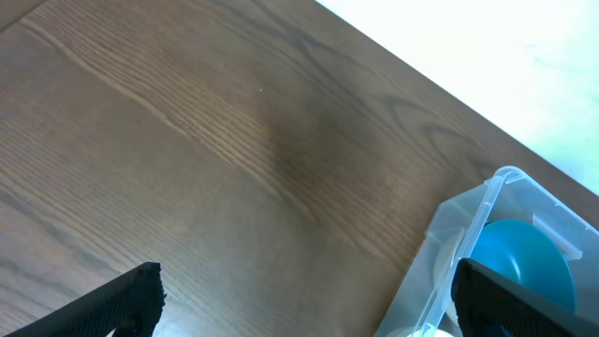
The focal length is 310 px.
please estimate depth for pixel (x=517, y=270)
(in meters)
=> 0.453 meters
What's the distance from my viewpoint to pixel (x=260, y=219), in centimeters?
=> 42.9 centimeters
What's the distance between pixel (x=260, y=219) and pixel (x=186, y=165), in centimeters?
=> 12.9 centimeters
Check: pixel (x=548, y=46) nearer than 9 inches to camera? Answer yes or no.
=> no
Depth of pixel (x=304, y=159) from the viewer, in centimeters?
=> 47.0 centimeters
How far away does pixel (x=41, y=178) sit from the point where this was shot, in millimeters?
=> 381 millimeters
